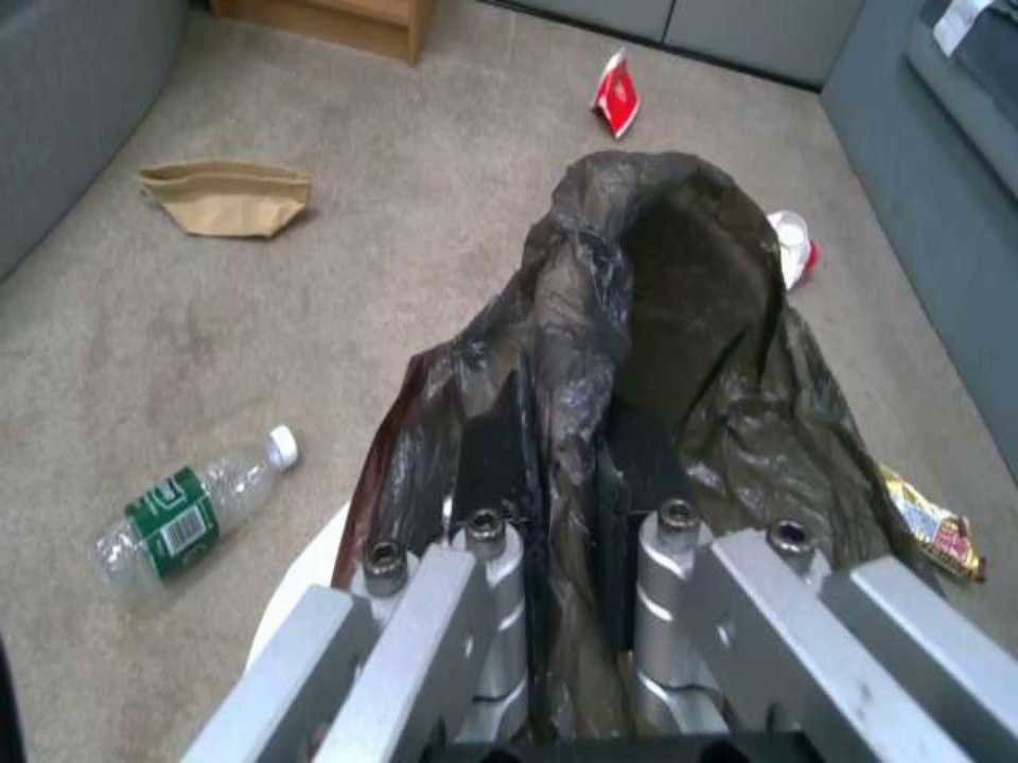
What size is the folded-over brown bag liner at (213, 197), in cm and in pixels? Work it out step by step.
Actual size ≈ 20.4 cm
Edge pixels: (151, 196), (307, 199)
Size in pixels = √((307 − 151)² + (199 − 196)²) = 156 px
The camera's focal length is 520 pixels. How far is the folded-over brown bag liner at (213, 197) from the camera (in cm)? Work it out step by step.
Depth = focal length × actual size / size in pixels = 520 × 20.4 / 156 = 68.0 cm
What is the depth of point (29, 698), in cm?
42.5
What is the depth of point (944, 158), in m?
0.894
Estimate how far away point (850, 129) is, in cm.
115.3
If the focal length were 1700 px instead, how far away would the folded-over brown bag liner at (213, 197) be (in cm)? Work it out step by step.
Depth = focal length × actual size / size in pixels = 1700 × 20.4 / 156 = 222.3 cm
